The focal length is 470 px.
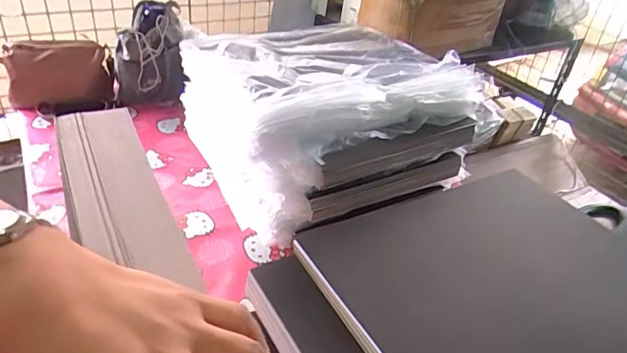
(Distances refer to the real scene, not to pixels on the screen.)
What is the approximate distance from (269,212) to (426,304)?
324 mm

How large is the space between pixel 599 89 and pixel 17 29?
225.9 cm

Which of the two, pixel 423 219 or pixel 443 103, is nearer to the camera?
pixel 423 219

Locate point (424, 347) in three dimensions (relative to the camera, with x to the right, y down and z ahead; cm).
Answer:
(19.7, 30.4, 82.7)

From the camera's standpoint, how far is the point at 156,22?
122.0cm

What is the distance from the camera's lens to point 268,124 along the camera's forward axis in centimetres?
74.9

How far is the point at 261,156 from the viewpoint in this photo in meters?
0.788

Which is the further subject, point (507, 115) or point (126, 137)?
point (507, 115)

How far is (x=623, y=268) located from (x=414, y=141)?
0.389 meters

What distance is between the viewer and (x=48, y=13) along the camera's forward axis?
3.942 feet

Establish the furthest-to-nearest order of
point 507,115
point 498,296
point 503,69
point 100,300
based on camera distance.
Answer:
point 503,69
point 507,115
point 498,296
point 100,300

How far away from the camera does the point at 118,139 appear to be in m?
0.403

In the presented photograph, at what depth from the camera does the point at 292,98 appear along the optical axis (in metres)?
0.787

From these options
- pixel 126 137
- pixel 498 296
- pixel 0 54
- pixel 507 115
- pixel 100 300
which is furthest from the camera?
pixel 507 115

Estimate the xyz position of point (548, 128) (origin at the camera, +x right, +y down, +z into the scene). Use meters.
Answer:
(1.118, -0.230, 2.214)

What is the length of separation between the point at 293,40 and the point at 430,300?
2.177ft

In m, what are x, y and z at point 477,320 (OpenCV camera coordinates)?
(0.277, 0.243, 0.785)

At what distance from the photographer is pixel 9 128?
4.078 feet

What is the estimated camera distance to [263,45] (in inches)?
42.82

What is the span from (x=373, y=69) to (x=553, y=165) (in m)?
1.138

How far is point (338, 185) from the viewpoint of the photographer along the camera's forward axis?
832 mm

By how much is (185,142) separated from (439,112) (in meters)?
0.602

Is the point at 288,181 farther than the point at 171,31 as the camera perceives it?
No
